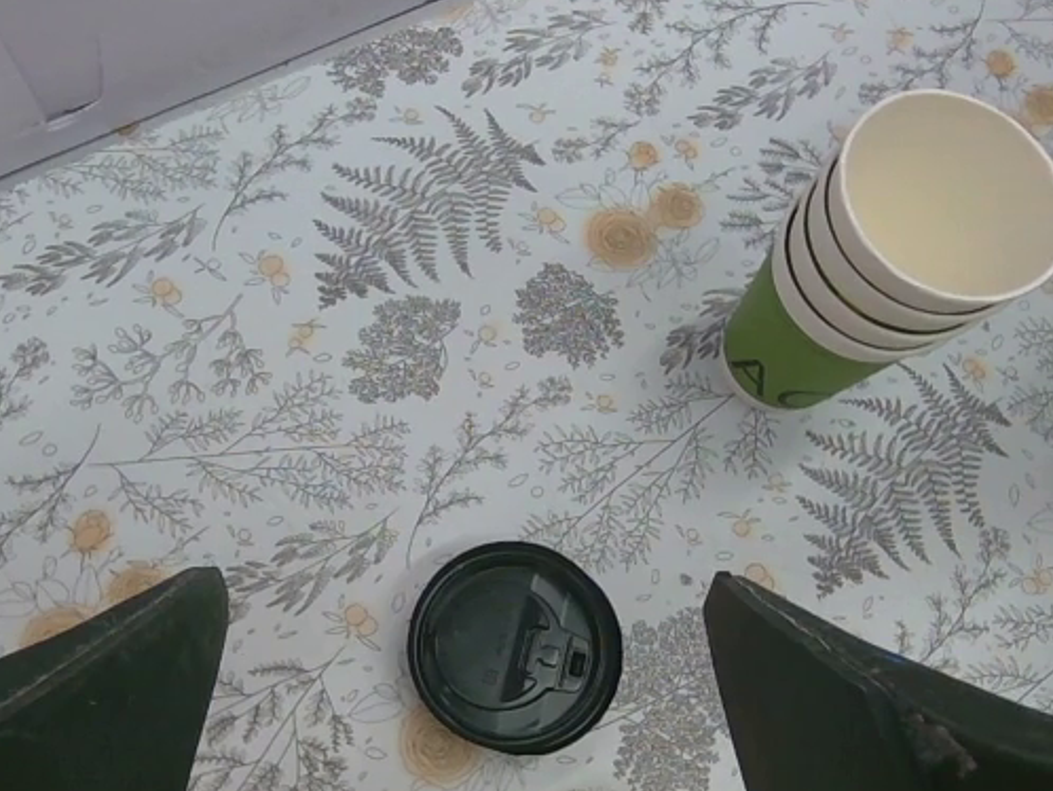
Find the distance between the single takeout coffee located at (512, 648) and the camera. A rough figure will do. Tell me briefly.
382mm from the camera.
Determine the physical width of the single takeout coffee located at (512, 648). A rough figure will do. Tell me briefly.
About 98mm, judging by the image.
